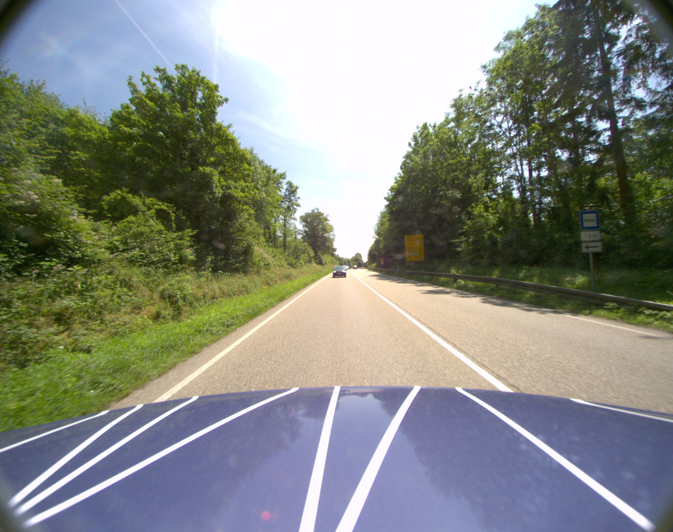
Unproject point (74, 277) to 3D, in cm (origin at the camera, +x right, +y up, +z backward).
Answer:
(-692, -22, -621)

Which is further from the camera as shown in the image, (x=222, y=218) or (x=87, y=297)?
(x=222, y=218)

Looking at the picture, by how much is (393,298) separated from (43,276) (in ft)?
37.7

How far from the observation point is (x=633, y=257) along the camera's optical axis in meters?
9.49

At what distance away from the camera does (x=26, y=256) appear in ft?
19.5

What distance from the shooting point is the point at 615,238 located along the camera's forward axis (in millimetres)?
10142

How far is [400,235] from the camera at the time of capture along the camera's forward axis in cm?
4110

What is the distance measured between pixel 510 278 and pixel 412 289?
559 centimetres

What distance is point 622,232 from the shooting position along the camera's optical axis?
34.1ft

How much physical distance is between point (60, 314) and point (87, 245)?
2747mm

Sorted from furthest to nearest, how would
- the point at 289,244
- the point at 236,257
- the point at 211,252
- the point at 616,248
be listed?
the point at 289,244 → the point at 236,257 → the point at 211,252 → the point at 616,248

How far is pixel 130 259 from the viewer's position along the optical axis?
28.4ft

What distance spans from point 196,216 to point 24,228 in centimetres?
786

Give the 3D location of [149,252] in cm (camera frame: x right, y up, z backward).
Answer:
(-771, 65, -969)

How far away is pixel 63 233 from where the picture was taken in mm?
6641

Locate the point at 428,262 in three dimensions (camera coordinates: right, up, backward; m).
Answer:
(12.44, 0.81, -32.56)

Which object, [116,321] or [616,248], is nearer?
[116,321]

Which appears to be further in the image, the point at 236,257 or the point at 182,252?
the point at 236,257

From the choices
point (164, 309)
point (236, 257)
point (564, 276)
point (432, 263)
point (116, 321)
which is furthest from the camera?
point (432, 263)

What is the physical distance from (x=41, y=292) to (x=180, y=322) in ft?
12.0

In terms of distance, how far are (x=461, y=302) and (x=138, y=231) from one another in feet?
43.4

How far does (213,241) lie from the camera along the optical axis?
14895mm

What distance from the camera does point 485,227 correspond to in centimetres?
1768
